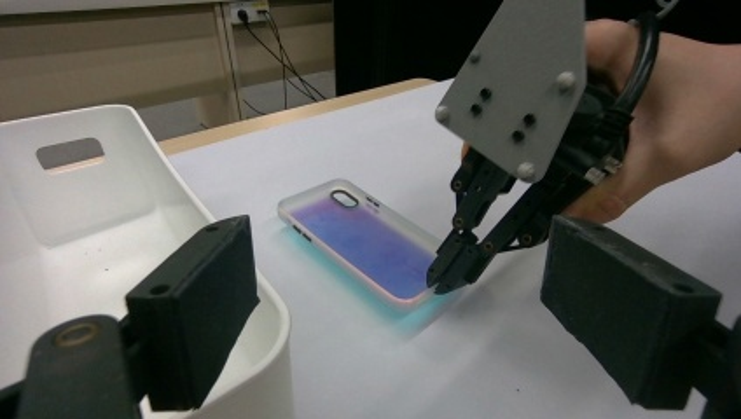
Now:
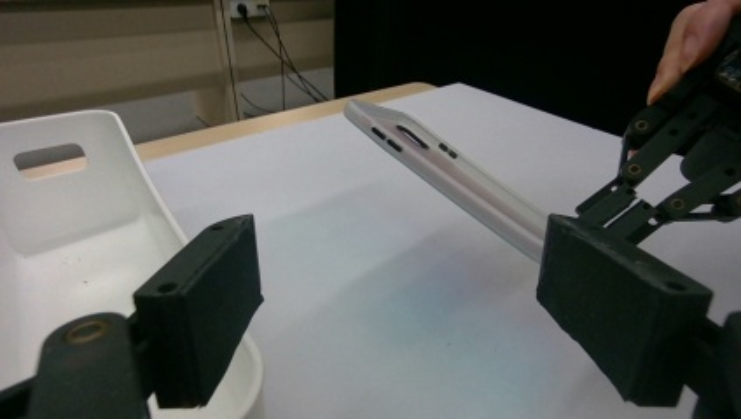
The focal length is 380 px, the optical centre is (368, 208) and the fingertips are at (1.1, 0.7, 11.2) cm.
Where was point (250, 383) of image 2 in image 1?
[277, 333]
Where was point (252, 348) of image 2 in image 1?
[276, 299]
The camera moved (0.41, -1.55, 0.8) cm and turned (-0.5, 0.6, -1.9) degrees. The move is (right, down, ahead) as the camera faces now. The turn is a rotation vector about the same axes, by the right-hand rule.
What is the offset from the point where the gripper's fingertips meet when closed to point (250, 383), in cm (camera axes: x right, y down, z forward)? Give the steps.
Match in image 1: (277, 333)
Lens distortion: small
Corrected for the turn = (277, 333) rotated by (0.5, -0.6, 1.9) degrees = (269, 327)
Parallax in y = 327 - 383 = -56 px
Pixels from centre = 327 - 208 = 119 px
Depth = (focal length * move down - pixels from centre * move ahead) / parallax = (380 * (-1.55) - 119 * 0.8) / (-56) = (-589 - 95.2) / (-56) = -684.2 / (-56) = 12.2 cm
Right of the camera = (x - centre x) * depth / focal length = (250 - 368) * 12.2 / 380 = -3.8 cm
Down from the camera = (y - centre y) * depth / focal length = (383 - 208) * 12.2 / 380 = 5.6 cm
From the fingertips = (right, down, depth) - fingertips = (-3.8, 5.6, 12.2) - (1.1, 0.7, 11.2) = (-4.9, 4.9, 1.0) cm
Is that point where the fingertips would close? no
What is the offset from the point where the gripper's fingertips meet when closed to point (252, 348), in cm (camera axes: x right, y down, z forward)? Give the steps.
Match in image 1: (276, 299)
Lens distortion: small
Corrected for the turn = (276, 299) rotated by (0.5, -0.6, 1.9) degrees = (269, 293)
Parallax in y = 293 - 348 = -55 px
Pixels from centre = 293 - 208 = 85 px
Depth = (focal length * move down - pixels from centre * move ahead) / parallax = (380 * (-1.55) - 85 * 0.8) / (-55) = (-589 - 68) / (-55) = -657 / (-55) = 11.9 cm
Right of the camera = (x - centre x) * depth / focal length = (252 - 368) * 11.9 / 380 = -3.6 cm
Down from the camera = (y - centre y) * depth / focal length = (348 - 208) * 11.9 / 380 = 4.4 cm
From the fingertips = (right, down, depth) - fingertips = (-3.6, 4.4, 11.9) - (1.1, 0.7, 11.2) = (-4.7, 3.7, 0.7) cm
Is that point where the fingertips would close? no
